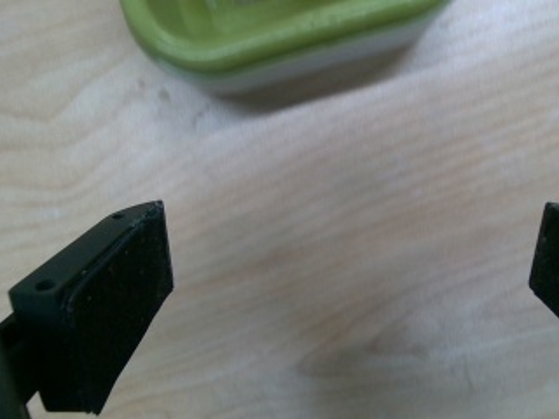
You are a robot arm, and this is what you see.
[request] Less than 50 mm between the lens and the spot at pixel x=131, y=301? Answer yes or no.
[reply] no
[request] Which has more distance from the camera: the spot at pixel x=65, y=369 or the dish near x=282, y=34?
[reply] the dish near x=282, y=34
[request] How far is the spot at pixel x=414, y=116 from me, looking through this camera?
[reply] around 126 mm
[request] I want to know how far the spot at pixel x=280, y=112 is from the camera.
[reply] around 130 mm
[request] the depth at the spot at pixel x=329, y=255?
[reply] around 134 mm
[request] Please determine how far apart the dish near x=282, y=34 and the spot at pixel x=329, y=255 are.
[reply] around 74 mm
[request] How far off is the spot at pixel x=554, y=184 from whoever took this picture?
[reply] around 124 mm
